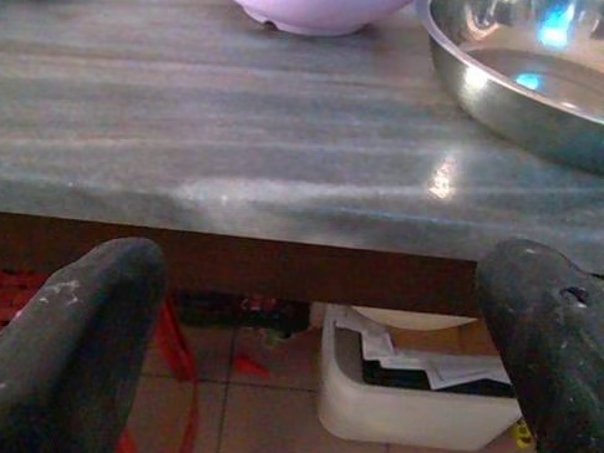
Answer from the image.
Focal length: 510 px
Point x=116, y=75 has a depth from the camera of 21 centimetres.
Point x=311, y=143 has a depth from the camera of 19 centimetres.
Point x=343, y=52 has a depth from the camera of 24 centimetres.
The white bin at pixel x=412, y=377 has a depth from the camera of 69 centimetres.
Point x=267, y=345 has a depth from the camera of 90 centimetres.
Point x=519, y=254 has a depth from the camera of 9 centimetres.
